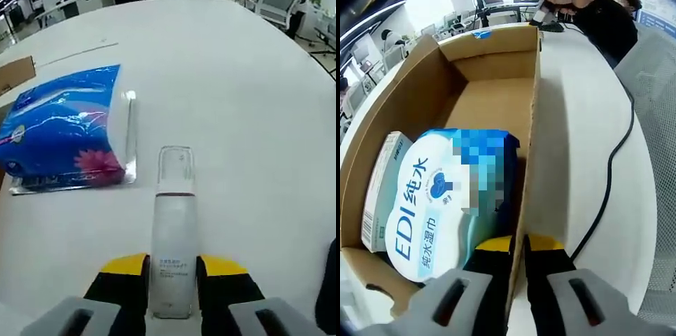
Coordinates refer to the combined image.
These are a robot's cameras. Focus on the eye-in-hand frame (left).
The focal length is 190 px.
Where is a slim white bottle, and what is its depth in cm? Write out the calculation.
Location: (172, 239)
Opposite edges: (152, 231), (197, 234)
Size in the image = sqrt((197 - 152)**2 + (234 - 231)**2) = 45 px
Actual size ~ 2.7 cm
Distance from the camera = focal length * actual size / size in the image = 190 * 2.7 / 45 = 11.4 cm
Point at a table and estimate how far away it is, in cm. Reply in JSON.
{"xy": [252, 123], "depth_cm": 18.6}
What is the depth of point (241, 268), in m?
0.084
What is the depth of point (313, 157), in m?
0.162
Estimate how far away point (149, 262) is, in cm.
10.0
